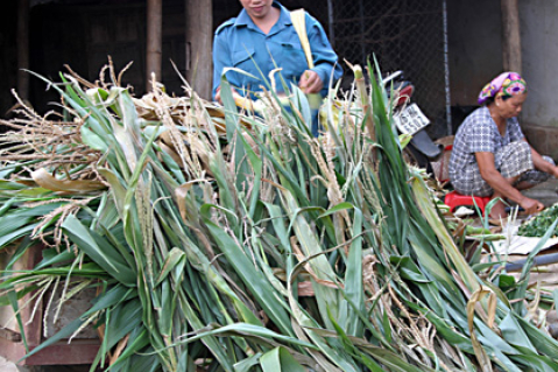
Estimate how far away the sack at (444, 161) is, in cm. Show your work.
Opposite edges: (445, 136), (440, 182)
Real size ≈ 38.6 cm
Size in the image = √((445 - 440)² + (182 - 136)²) = 46 px
Focal length ≈ 700 px
Distance = focal length · real size / size in the image = 700 · 38.6 / 46 = 587.4 cm
